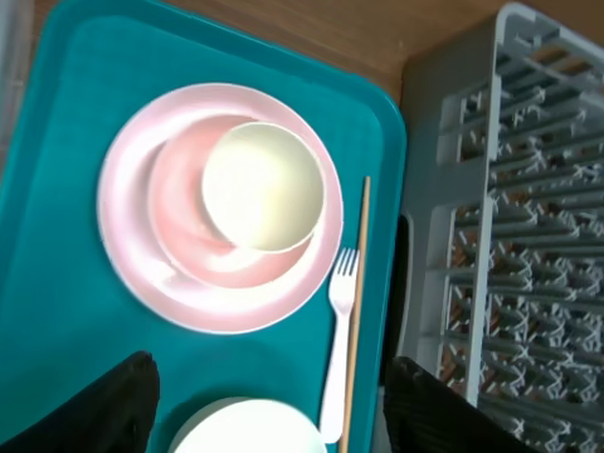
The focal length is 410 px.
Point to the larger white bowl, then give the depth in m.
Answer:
(247, 432), 0.268 m

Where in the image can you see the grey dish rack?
[550,188]

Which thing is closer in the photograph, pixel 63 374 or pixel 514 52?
pixel 63 374

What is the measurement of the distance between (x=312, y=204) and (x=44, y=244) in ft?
0.601

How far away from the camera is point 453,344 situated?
0.999 feet

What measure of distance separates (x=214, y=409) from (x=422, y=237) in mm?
211

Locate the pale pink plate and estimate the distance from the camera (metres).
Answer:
(141, 239), 0.284 metres

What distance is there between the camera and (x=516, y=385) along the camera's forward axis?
411mm

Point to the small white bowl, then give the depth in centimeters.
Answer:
[262, 184], 25.8 centimeters

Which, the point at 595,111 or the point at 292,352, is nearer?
the point at 292,352

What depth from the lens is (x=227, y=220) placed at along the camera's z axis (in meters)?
0.241

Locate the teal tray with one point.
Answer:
[34,253]

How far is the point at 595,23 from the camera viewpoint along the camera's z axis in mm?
555

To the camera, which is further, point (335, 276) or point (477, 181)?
point (335, 276)

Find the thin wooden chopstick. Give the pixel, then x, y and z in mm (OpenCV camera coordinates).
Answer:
(360, 277), at (50, 45, 363)

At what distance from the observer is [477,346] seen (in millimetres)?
287

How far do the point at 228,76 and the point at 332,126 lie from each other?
0.335 ft

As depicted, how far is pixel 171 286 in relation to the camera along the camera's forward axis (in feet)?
0.952

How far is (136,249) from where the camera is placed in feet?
0.919

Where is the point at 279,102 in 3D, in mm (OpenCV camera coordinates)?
(-18, -99, 326)

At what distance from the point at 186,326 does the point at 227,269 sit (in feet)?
0.171

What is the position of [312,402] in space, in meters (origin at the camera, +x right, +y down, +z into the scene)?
(0.008, 0.145, 0.339)

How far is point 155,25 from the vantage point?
31.0 cm
